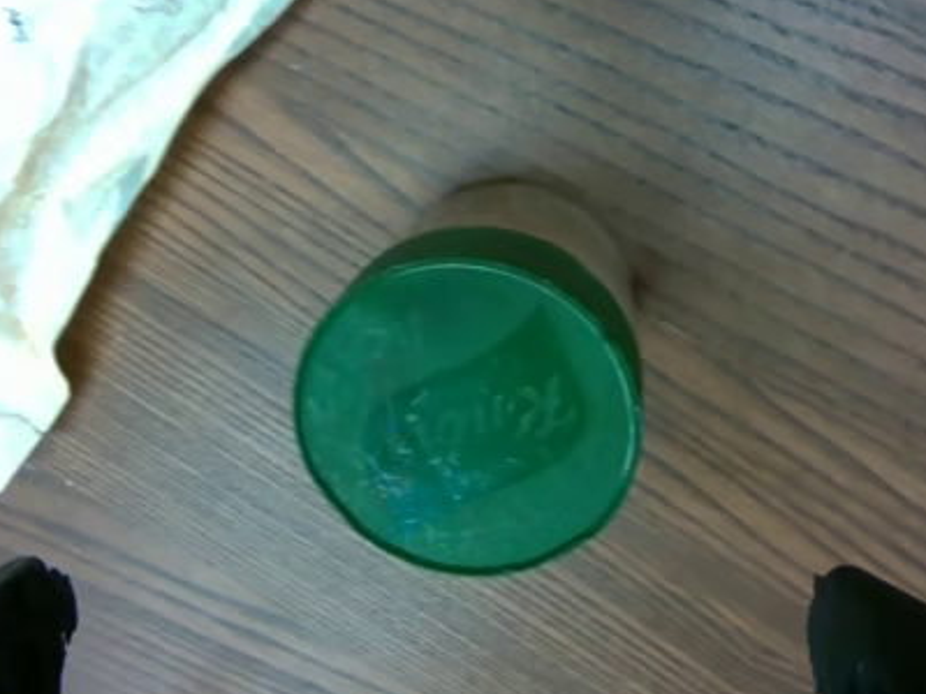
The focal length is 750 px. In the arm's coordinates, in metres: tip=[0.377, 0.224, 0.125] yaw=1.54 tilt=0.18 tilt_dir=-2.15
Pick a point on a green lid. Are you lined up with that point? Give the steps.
Green lid: at (468, 380)
Going straight down, the gripper lands at: (494, 435)
Offset right in the image ~ -0.004 m
Offset up in the image ~ 0.011 m
Image right, in the arm's axes = (cos(yaw), sin(yaw)) = (cos(1.54), sin(1.54)) = (0.031, 1.000)
Image up, in the arm's axes = (-sin(yaw), cos(yaw)) = (-1.000, 0.031)
Move = offset right * image right + offset up * image up = -0.004 * (0.031, 1.000) + 0.011 * (-1.000, 0.031) = (-0.011, -0.004) m
New position = tip + move = (0.377, 0.224) + (-0.011, -0.004) = (0.366, 0.220) m
Distance to move = sqrt((-0.011)**2 + (-0.004)**2) = 0.012 m
Lined up (within 0.02 m)? 0.012 < 0.02, so yes
